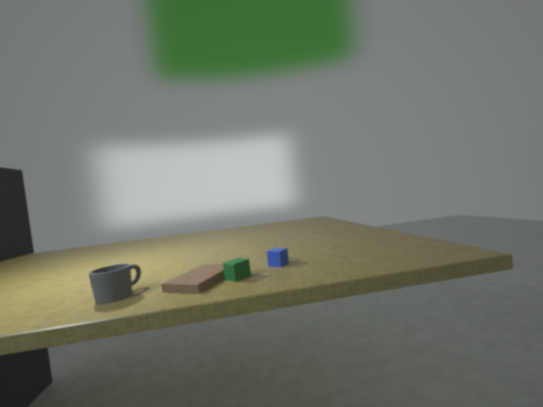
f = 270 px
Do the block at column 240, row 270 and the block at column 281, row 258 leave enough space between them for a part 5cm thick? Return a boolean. True
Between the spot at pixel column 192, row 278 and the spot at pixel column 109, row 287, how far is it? 15cm.
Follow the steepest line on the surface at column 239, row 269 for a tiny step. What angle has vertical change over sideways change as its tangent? 90 deg.
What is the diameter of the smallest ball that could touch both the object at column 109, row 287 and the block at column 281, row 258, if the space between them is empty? 28cm.
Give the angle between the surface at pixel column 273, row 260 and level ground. 90 deg.
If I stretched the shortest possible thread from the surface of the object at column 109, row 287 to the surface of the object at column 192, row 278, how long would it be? 6cm.
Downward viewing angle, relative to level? 2 deg.
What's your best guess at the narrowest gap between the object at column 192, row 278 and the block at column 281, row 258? 8cm.
